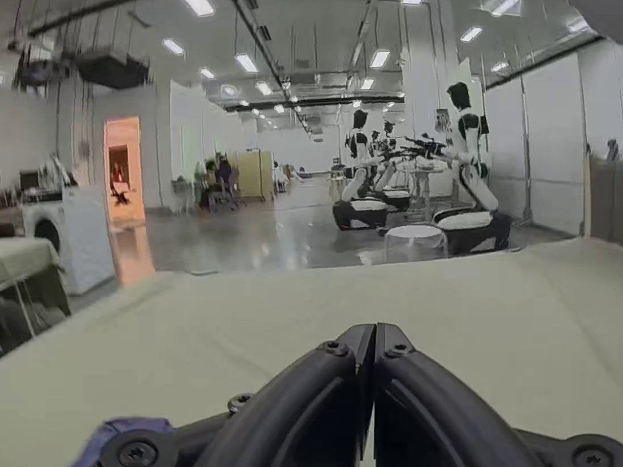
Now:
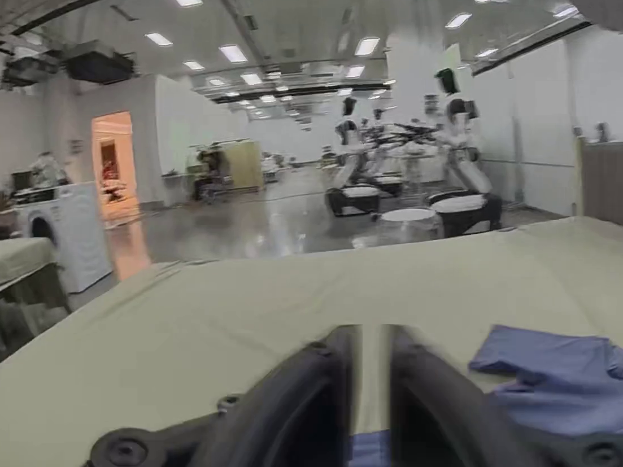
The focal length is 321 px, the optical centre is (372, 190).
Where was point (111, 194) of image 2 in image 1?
[119, 197]
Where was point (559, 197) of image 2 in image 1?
[567, 216]
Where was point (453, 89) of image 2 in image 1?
[466, 104]
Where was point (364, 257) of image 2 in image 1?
[368, 274]
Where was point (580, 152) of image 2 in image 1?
[589, 169]
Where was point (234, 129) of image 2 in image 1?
[244, 138]
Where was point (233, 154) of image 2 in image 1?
[242, 163]
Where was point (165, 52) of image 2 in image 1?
[178, 59]
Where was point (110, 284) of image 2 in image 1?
[113, 288]
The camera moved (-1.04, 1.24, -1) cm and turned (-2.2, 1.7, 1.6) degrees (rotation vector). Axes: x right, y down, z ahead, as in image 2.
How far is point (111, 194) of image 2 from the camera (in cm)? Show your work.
In image 1: (119, 197)
Lens distortion: too large to triangulate
Estimated depth ≈ 612.6 cm
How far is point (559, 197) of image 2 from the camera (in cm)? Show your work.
In image 1: (567, 216)
Lens distortion: too large to triangulate
Estimated depth ≈ 293.9 cm
